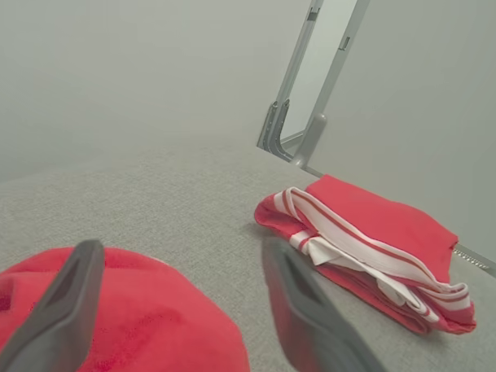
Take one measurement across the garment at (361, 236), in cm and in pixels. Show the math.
Actual size ≈ 16.2 cm
Opposite edges: (286, 189), (473, 306)
Apparent size = √((473 − 286)² + (306 − 189)²) = 221 px
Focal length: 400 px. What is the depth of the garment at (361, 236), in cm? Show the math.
Distance = focal length × actual size ÷ apparent size = 400 × 16.2 ÷ 221 = 29.3 cm
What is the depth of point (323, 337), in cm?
7.4
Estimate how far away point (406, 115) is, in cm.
100.7
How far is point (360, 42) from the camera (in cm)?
104.1
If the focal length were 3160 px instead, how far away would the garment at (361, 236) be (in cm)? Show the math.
Distance = focal length × actual size ÷ apparent size = 3160 × 16.2 ÷ 221 = 231.6 cm
